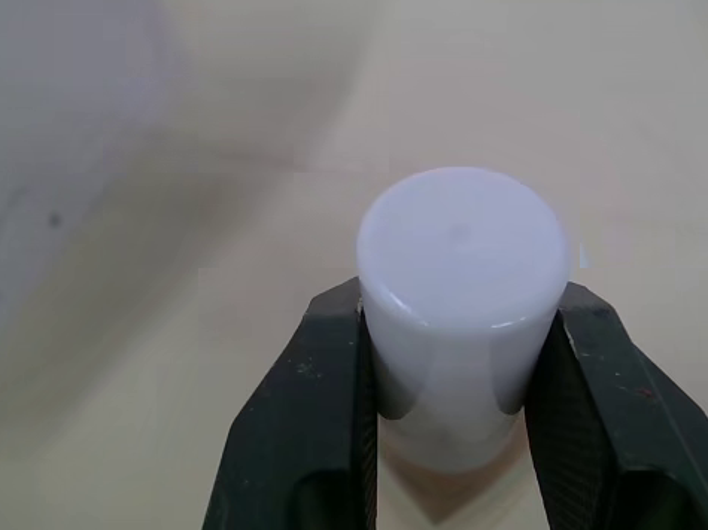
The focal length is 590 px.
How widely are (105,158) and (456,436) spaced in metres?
0.21

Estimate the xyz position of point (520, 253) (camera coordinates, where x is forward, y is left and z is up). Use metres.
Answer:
(0.071, -0.020, 0.001)

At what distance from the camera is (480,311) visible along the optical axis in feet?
0.21

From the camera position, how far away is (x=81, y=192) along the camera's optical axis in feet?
0.77

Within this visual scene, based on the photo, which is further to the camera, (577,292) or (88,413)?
(88,413)

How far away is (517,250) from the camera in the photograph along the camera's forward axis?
0.07 metres

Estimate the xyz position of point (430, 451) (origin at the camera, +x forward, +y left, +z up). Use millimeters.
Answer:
(85, -11, -27)

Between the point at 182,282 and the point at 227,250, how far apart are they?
2.1 centimetres

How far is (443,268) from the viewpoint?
0.07 meters

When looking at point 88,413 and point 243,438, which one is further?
point 88,413

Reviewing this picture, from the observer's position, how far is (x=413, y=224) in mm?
75

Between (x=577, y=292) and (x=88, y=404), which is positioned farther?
(x=88, y=404)

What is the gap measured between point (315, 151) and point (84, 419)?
0.474 feet

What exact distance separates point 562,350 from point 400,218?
0.088ft

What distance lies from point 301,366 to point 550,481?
3.5 cm

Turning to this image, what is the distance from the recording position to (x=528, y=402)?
8.3cm

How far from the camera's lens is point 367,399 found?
0.07m

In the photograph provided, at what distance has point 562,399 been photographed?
7.1cm

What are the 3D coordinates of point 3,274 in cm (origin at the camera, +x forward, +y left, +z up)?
(20.6, 11.9, -0.3)

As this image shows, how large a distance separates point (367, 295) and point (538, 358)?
2.6cm

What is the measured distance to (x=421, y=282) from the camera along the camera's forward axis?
69 mm
